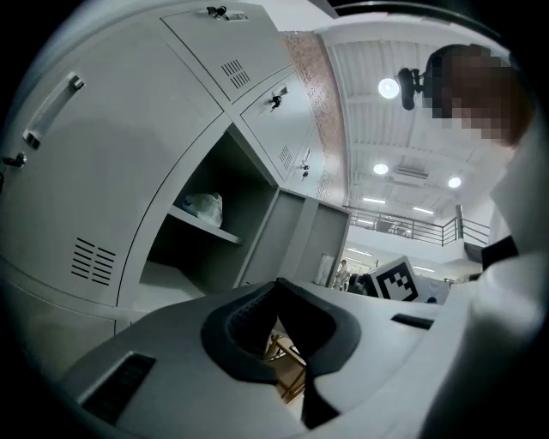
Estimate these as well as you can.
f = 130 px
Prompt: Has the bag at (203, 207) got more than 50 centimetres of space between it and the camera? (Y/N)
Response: N

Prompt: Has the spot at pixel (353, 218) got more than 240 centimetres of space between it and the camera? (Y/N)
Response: Y

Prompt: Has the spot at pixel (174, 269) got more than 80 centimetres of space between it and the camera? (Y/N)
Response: N

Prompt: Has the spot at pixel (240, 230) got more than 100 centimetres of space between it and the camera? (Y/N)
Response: N

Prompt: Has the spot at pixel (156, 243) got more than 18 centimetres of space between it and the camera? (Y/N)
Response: Y

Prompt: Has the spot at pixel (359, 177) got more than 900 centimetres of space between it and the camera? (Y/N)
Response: N

